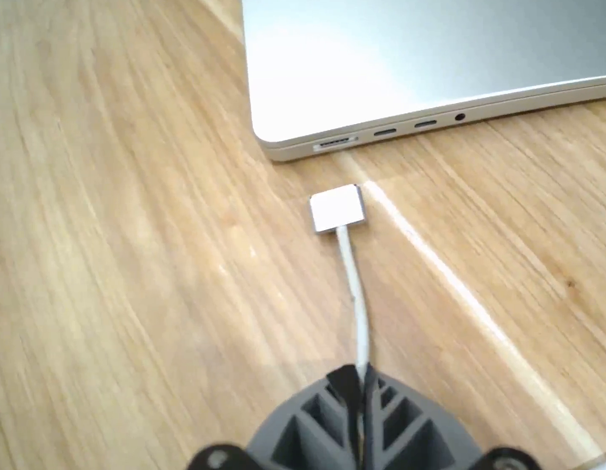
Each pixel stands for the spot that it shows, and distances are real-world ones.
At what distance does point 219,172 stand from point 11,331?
0.345ft

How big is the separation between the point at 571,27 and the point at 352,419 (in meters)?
0.17

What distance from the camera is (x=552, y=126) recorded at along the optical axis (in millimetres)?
143

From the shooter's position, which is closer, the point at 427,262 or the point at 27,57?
the point at 427,262

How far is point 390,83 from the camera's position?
0.479 feet

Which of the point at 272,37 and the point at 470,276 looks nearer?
the point at 470,276

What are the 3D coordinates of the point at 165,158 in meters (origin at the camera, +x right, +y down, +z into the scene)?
(-0.057, -0.032, 0.175)

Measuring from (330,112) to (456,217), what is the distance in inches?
2.26

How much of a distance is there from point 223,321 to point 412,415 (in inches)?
2.98

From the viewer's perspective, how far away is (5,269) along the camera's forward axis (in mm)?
173

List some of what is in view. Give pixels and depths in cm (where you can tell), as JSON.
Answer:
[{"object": "MacBook", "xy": [439, 0], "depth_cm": 16.0}, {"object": "cable", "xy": [358, 303]}]

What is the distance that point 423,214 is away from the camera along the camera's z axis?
140 millimetres

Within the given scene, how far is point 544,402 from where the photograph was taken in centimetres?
10.6

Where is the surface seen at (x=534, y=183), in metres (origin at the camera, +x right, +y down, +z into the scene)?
(0.082, -0.019, 0.135)

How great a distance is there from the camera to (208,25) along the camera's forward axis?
0.679 ft

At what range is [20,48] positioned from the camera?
9.62 inches

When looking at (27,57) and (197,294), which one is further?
(27,57)

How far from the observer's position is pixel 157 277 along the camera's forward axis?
0.15 m
